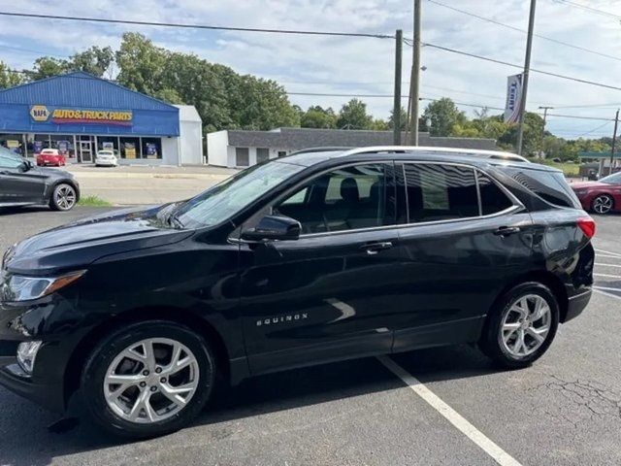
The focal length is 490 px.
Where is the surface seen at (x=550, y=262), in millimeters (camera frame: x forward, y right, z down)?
(3938, 1940, 239)

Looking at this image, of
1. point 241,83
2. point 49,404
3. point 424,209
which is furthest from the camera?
point 241,83

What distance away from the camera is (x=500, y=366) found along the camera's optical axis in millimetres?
3984

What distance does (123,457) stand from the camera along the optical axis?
277 centimetres

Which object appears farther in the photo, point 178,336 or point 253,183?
point 253,183

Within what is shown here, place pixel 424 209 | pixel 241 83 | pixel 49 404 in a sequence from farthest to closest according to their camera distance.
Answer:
1. pixel 241 83
2. pixel 424 209
3. pixel 49 404

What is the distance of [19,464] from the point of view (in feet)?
8.70

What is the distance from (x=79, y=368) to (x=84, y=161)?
48.1 metres

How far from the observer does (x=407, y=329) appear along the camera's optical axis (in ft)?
11.6

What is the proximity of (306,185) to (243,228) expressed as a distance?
0.56m

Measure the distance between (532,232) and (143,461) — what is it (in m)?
3.20

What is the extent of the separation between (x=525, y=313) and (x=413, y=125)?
46.4ft

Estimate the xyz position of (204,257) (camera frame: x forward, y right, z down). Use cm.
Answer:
(292, -64, 15)

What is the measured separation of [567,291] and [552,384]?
80 cm

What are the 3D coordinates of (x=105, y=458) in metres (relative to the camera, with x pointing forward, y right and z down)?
(2.75, -1.16, 1.27)

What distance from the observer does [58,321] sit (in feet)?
8.70

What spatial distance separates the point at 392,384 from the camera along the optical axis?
369 cm

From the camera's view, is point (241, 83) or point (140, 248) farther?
point (241, 83)

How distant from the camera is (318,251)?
3174mm

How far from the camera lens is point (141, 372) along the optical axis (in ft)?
9.46

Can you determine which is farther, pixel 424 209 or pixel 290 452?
pixel 424 209

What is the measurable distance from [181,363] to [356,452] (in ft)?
3.81

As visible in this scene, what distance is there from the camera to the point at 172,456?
2787 millimetres
